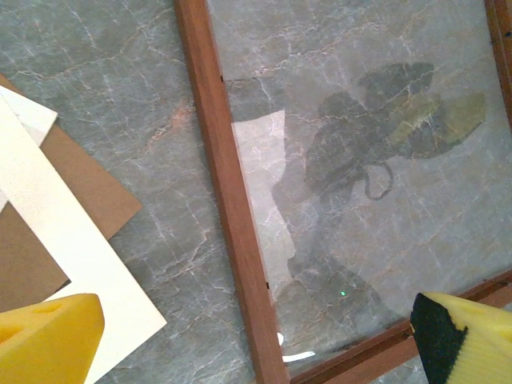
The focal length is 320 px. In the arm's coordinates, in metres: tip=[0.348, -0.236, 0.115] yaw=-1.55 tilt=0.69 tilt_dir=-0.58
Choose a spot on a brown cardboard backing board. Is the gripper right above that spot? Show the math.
Brown cardboard backing board: at (30, 276)
Spot straight below the gripper: (185, 268)
Gap right in the picture ≈ -0.077 m
Gap up in the picture ≈ 0.001 m
Picture right, in the arm's axes = (cos(yaw), sin(yaw)) = (cos(-1.55), sin(-1.55)) = (0.021, -1.000)
Picture up, in the arm's axes = (-sin(yaw), cos(yaw)) = (1.000, 0.021)
Move = gap right × picture right + gap up × picture up = -0.077 × (0.021, -1.000) + 0.001 × (1.000, 0.021) = (-0.001, 0.077) m
Goal = tip + move = (0.348, -0.236) + (-0.001, 0.077) = (0.347, -0.159) m
Length of the move = √((-0.001)² + 0.077²) = 0.077 m
Lined up (within 0.02 m)? 0.077 ≥ 0.02, so no
